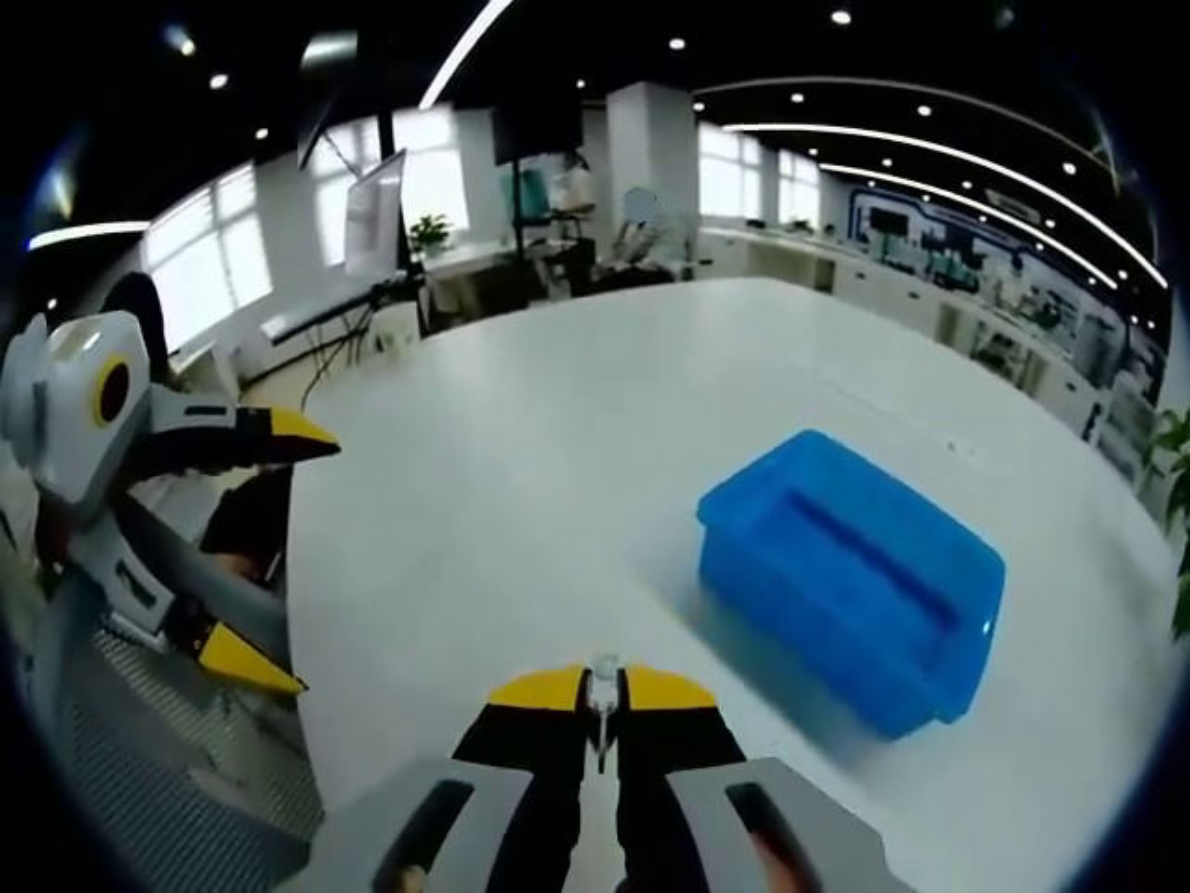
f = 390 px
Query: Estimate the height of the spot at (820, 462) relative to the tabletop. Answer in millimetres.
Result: 37
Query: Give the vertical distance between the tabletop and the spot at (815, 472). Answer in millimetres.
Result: 30
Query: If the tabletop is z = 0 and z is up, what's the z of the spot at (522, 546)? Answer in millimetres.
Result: 0
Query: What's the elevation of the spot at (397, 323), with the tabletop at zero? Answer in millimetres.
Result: 62
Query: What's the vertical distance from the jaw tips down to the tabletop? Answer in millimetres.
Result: 54
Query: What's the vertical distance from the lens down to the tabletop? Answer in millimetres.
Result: 182
